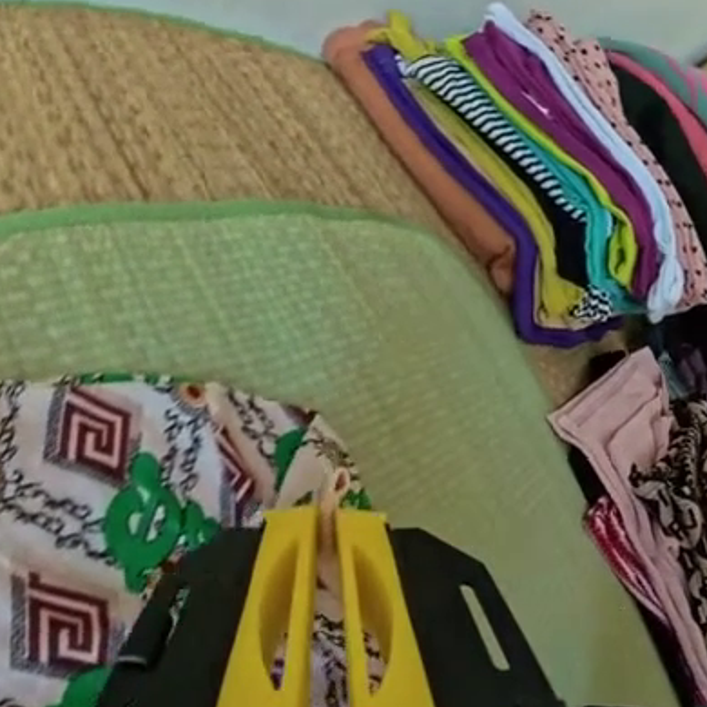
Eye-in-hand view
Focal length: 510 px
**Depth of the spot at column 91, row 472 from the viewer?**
19.9 centimeters

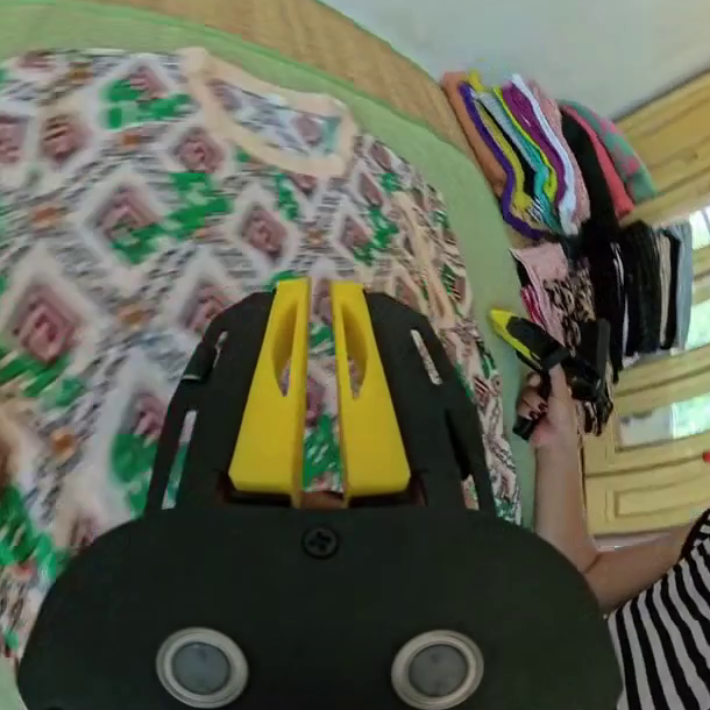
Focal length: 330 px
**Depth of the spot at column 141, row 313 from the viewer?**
16.0 centimeters

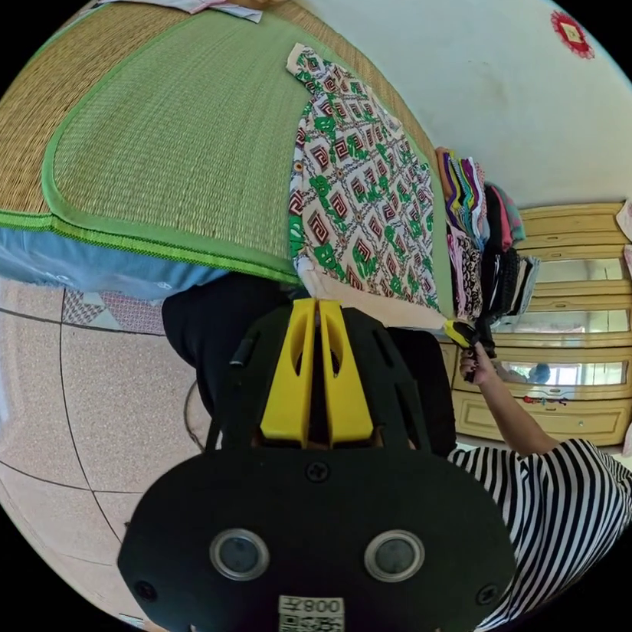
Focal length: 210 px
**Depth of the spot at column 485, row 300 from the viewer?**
137.9 centimeters

